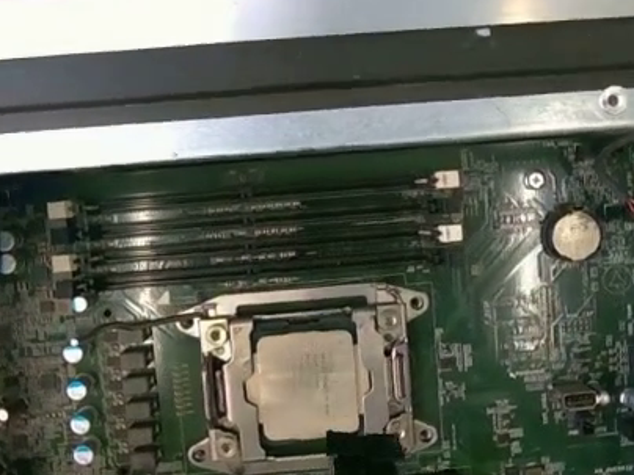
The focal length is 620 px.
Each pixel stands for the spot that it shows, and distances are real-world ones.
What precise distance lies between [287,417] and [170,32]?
17.5 cm

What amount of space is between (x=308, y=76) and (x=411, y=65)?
0.68 inches

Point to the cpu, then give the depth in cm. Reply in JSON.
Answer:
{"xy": [298, 377], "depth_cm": 25.2}

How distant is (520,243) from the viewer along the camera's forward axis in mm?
258

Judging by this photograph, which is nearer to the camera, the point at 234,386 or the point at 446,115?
the point at 446,115

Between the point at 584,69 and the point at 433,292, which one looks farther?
the point at 433,292

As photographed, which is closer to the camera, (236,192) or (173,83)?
(173,83)

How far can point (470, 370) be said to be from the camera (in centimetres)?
26.1

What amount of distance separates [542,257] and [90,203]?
0.187m

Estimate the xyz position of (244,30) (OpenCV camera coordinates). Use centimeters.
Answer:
(-3.3, -9.3, 27.6)

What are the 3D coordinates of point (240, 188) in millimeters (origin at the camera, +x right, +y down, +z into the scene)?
(-31, -20, 253)

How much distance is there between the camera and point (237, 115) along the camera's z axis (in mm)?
104

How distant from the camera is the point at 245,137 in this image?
0.104 metres

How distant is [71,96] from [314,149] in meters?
0.041

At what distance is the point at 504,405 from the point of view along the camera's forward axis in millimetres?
263

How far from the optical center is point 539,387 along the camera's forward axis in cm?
26.2

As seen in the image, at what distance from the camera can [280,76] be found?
0.103 metres

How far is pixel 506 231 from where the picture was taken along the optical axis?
25.7 cm
